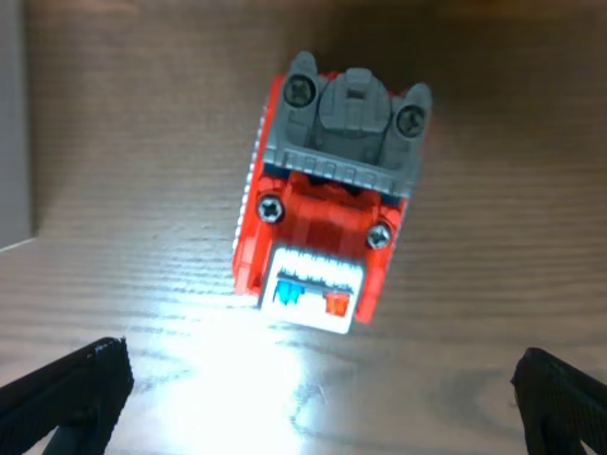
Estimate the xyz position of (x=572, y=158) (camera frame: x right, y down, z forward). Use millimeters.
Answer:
(133, -34, 196)

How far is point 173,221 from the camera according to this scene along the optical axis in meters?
0.211

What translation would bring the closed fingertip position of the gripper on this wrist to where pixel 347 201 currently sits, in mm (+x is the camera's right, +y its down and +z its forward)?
(12, -43, 46)

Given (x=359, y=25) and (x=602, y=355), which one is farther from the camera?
(x=602, y=355)

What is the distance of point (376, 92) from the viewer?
137mm

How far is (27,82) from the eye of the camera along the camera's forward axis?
200mm

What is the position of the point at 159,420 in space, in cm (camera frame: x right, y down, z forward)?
(-8.1, 11.0, 23.5)

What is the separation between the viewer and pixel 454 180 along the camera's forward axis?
20.1 centimetres

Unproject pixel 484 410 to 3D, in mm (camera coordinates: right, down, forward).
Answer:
(102, 103, 226)

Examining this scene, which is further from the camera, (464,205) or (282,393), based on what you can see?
(282,393)

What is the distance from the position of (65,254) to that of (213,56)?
0.417ft

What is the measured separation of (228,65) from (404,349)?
0.171 m

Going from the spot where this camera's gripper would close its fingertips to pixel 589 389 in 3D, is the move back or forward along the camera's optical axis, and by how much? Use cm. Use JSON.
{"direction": "back", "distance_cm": 2.4}

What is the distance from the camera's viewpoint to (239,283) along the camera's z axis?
16.0 centimetres

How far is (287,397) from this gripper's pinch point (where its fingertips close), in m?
0.148

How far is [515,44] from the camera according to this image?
0.613ft

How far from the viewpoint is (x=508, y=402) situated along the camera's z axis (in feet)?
0.736

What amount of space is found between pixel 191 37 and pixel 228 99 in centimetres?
3.2

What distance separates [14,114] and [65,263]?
7.6 cm

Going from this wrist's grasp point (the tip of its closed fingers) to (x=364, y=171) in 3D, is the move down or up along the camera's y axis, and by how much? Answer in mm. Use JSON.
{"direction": "up", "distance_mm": 54}

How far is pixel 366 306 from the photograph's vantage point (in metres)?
0.153

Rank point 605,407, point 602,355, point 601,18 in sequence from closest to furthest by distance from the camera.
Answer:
point 605,407, point 601,18, point 602,355

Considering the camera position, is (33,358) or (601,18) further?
(33,358)

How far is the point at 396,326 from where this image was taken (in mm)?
218

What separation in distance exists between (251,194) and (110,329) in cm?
12.4

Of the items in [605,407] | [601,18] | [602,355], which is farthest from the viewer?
[602,355]

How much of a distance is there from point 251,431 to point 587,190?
8.73 inches
